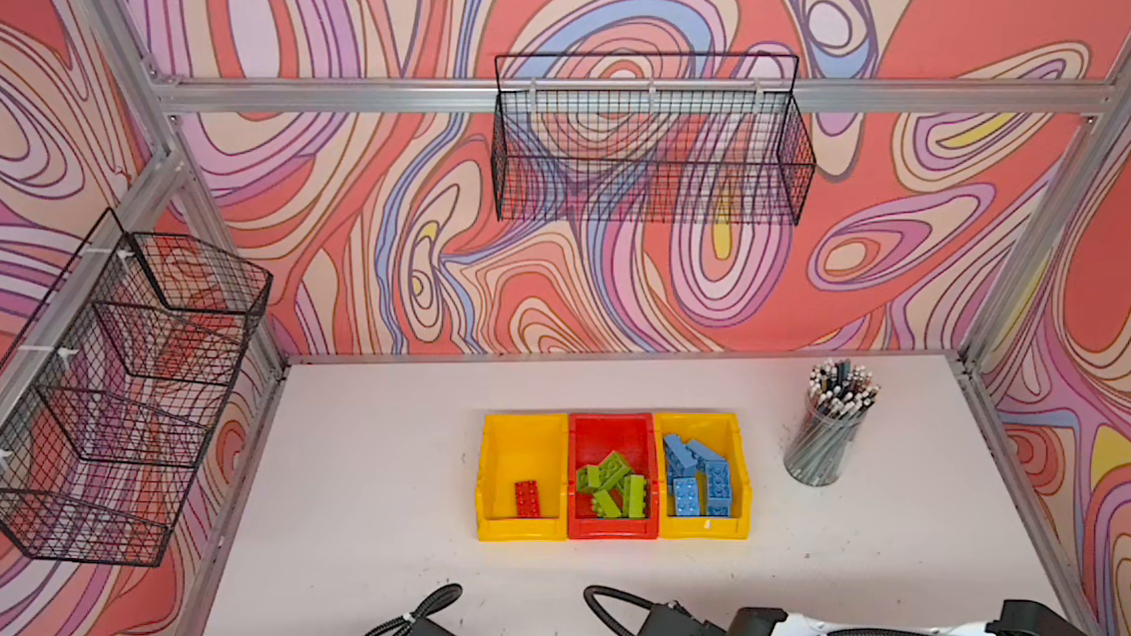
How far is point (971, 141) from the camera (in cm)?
100.4
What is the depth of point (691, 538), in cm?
100.4
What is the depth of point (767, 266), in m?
1.167
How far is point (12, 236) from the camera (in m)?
0.715
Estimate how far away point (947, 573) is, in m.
0.987
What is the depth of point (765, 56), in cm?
93.4
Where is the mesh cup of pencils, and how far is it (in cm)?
(841, 390), 95.3 cm
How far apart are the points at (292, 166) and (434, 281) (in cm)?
26.1
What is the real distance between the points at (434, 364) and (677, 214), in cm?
48.4
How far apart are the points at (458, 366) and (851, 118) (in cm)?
72.3
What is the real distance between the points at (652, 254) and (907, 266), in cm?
41.0
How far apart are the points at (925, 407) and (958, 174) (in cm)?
36.4
